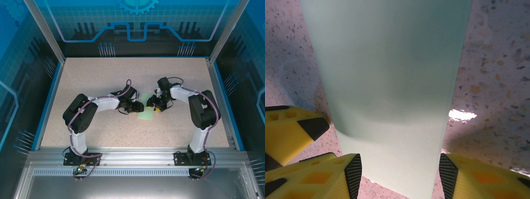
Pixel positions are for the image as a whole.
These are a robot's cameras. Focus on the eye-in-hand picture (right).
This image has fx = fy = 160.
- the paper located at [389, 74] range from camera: 91 millimetres
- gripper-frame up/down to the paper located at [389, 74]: Up 45 millimetres
